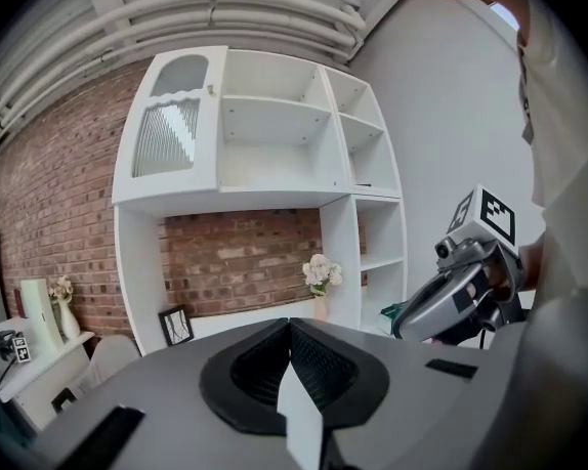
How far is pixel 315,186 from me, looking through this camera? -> Somewhere near 0.451 meters.
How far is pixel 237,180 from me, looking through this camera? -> Somewhere near 0.605 meters.
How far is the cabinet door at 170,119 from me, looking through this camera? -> Somewhere near 0.316 meters.
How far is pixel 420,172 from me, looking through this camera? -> Somewhere near 0.723 meters.
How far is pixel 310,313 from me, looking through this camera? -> Somewhere near 0.662 meters.
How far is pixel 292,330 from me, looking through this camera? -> Somewhere near 0.094 meters.
